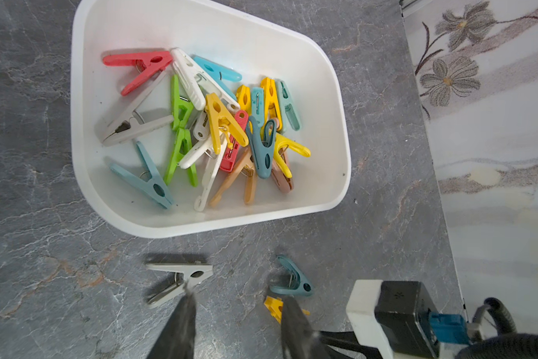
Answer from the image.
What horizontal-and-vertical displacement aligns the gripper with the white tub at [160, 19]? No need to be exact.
6 cm to the left / 9 cm up.
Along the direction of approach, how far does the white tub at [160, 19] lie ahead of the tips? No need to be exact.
About 17 cm.
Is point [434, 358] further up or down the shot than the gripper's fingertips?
Down.
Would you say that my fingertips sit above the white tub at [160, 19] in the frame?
No.
